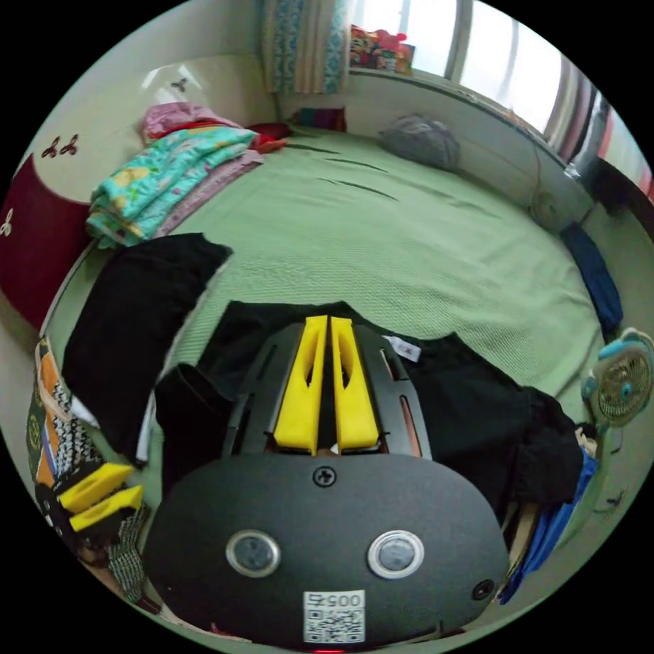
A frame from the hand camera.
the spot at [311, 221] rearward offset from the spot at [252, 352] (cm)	16.8
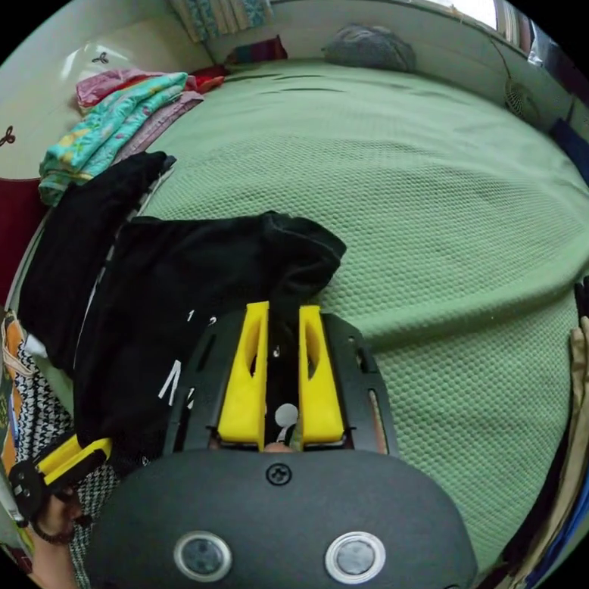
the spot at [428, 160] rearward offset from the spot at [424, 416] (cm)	12.1
